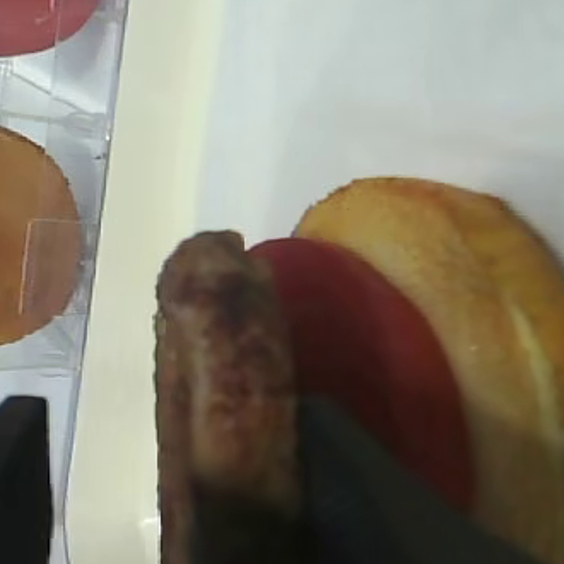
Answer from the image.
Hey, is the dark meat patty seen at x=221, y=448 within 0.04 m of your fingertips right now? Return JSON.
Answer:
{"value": true}
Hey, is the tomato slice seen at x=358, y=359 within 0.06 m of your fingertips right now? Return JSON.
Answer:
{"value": true}
